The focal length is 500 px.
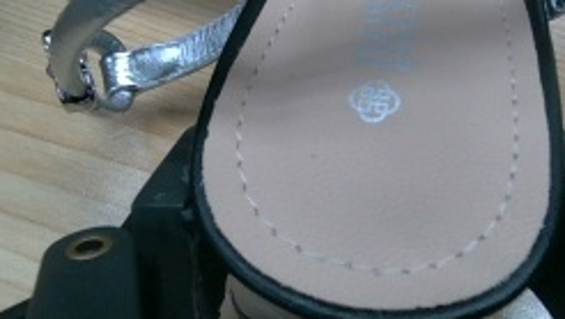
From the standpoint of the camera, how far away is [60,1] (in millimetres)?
160

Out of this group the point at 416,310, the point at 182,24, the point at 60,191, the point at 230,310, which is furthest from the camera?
the point at 182,24

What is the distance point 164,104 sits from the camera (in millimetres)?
138

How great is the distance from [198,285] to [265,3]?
0.136 ft

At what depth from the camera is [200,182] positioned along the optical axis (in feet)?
0.202

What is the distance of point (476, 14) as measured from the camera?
7.0 cm

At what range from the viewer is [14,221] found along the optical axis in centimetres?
12.6

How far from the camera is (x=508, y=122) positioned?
61 millimetres

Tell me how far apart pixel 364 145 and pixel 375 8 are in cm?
2.4

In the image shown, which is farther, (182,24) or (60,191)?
(182,24)

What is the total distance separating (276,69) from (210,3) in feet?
0.316

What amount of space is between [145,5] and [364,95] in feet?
0.370

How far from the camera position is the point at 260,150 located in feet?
0.204

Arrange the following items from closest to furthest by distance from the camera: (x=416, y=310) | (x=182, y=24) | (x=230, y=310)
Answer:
(x=416, y=310) → (x=230, y=310) → (x=182, y=24)

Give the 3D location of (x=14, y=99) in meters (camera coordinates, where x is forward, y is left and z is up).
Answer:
(0.143, 0.073, 0.017)

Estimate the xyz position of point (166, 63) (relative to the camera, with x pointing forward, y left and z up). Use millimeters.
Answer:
(116, 26, 22)

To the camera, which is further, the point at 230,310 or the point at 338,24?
the point at 230,310

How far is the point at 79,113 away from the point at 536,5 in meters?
0.115

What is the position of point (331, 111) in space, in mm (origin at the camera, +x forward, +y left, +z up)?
(64, -6, 6)

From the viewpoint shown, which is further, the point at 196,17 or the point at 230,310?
the point at 196,17

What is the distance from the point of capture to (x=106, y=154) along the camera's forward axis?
0.132 metres

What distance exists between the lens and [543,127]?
60 mm
